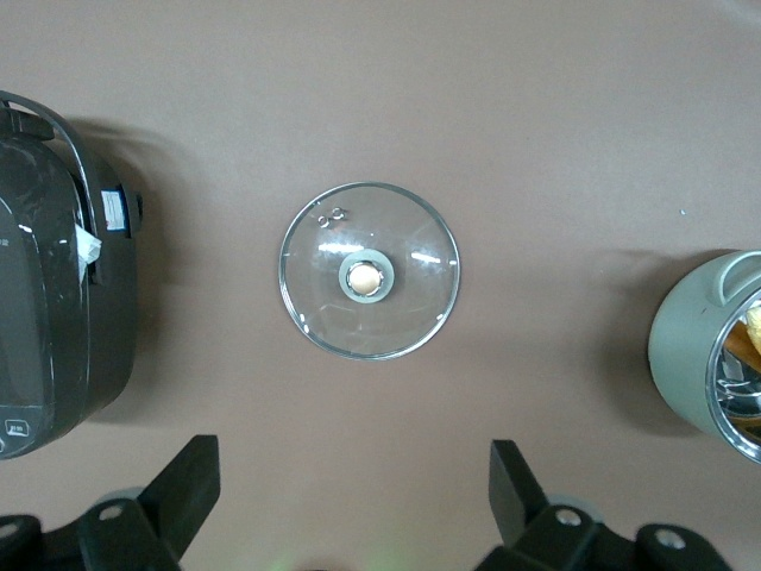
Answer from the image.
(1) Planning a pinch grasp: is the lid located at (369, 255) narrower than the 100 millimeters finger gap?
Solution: Nope.
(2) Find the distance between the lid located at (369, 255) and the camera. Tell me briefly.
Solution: 593 millimeters or so.
